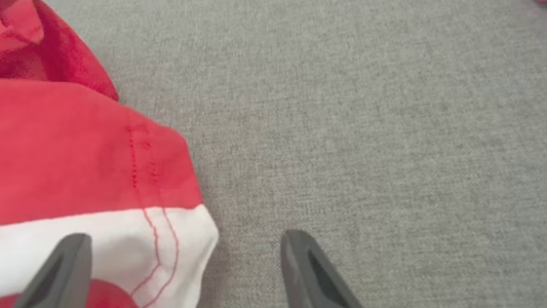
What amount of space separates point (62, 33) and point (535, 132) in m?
0.176

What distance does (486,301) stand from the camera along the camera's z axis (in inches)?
5.15

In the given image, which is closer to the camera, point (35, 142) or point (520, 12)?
point (35, 142)

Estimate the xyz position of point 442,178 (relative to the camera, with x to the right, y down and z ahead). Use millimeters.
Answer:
(53, 9, 162)

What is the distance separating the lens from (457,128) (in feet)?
0.580

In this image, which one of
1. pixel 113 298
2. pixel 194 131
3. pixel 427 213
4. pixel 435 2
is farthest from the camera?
pixel 435 2

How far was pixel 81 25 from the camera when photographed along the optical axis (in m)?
0.276

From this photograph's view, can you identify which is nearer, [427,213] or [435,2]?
[427,213]

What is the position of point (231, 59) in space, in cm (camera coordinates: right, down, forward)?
(-1.9, -4.1, 22.3)

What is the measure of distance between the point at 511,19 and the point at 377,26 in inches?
2.01

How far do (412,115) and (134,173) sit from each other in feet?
0.332

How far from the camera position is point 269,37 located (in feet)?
0.758

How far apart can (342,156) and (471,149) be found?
0.134 feet

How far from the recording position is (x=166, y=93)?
21.2 centimetres

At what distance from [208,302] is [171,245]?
2.3cm

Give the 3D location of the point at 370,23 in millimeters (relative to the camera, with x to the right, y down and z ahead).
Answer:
(40, -55, 227)

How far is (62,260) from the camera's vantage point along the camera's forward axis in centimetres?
9.4

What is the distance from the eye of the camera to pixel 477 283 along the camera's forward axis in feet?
0.444

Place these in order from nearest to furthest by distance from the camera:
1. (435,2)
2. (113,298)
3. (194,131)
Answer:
(113,298) → (194,131) → (435,2)

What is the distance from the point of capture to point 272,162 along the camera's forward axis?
0.574ft

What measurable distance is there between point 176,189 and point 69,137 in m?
0.037

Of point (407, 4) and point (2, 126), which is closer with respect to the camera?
point (2, 126)

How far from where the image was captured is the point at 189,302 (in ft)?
0.428
